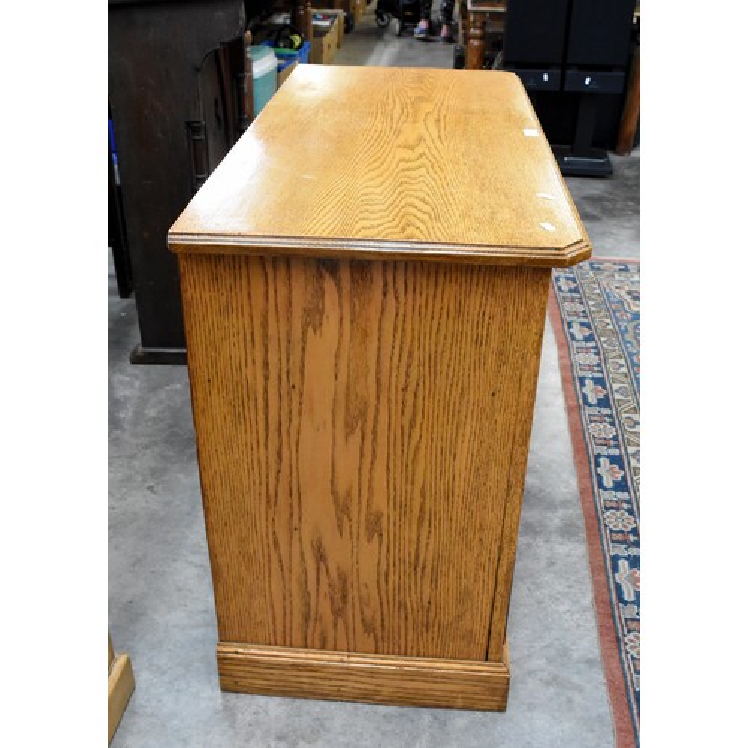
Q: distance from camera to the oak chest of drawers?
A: ~1.75 m
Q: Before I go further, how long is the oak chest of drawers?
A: ~0.92 m
